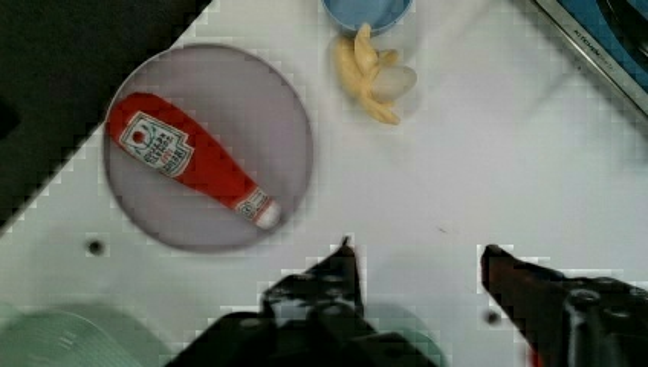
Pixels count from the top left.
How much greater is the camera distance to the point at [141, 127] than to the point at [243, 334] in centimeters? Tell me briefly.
42.0 centimeters more distance.
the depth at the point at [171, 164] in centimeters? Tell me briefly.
Close to 53.5 centimeters.
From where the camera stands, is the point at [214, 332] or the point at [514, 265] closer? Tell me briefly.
The point at [214, 332], I think.
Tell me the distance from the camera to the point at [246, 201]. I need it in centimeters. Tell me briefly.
Estimated at 54.3 centimeters.
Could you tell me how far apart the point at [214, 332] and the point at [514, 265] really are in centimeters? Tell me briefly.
approx 9.3 centimeters
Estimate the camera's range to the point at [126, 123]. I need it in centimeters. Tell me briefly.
52.9 centimeters, roughly.
